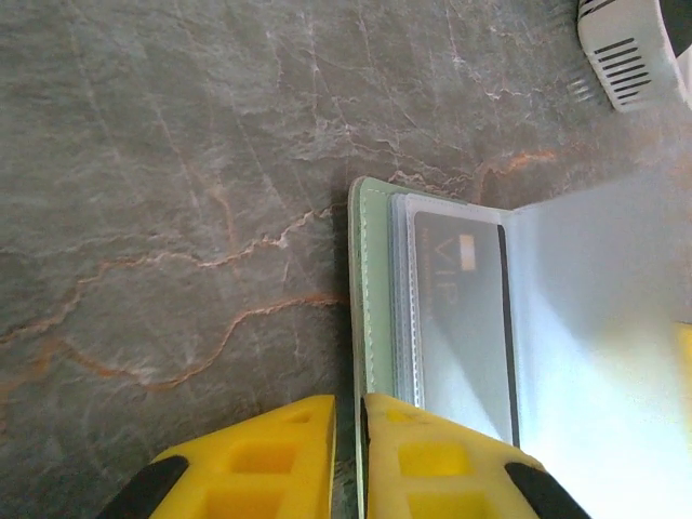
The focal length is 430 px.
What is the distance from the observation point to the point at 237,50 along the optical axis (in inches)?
3.74

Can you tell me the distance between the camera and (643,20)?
227 millimetres

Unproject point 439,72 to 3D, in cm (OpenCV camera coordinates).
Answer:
(3.5, -6.6, 15.0)

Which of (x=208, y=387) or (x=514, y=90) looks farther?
(x=514, y=90)

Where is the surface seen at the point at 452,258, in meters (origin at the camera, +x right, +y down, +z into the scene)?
(0.033, 0.000, 0.124)

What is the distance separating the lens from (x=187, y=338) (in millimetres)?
82

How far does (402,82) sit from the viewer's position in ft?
0.443

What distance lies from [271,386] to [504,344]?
0.083m

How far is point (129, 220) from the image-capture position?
3.03 inches

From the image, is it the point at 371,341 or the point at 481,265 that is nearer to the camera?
the point at 371,341

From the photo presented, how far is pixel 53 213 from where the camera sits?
69 mm

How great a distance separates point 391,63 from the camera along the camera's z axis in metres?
0.132

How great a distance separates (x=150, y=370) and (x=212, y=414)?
0.016 meters

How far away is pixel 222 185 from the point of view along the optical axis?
90 millimetres

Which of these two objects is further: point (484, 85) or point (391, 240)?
point (484, 85)

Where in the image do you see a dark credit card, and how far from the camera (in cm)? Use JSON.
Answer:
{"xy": [460, 314], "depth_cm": 12.4}

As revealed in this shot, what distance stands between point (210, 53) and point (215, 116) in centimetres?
1.4

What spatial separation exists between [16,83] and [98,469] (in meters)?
0.064
